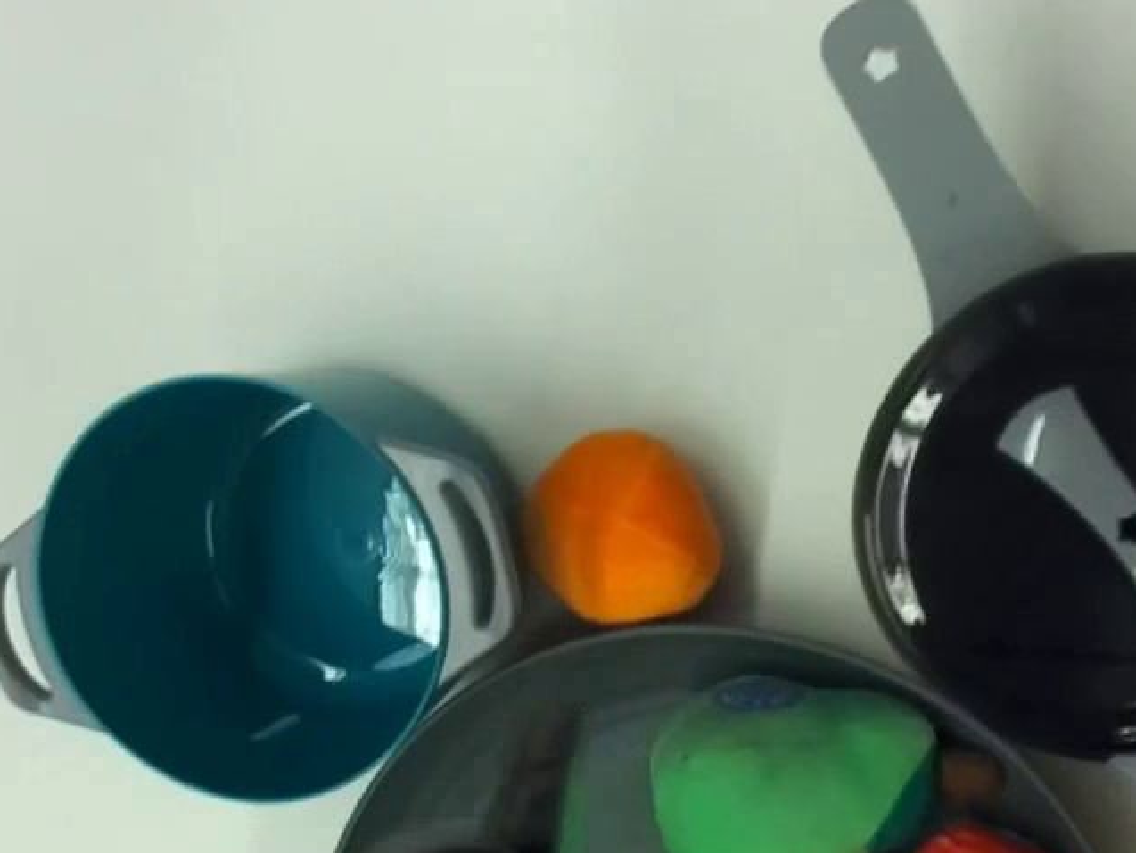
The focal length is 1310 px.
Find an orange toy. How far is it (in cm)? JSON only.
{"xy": [625, 527], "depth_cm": 35.5}
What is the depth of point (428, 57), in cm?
38.1
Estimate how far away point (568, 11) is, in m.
0.372
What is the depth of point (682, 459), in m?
0.392
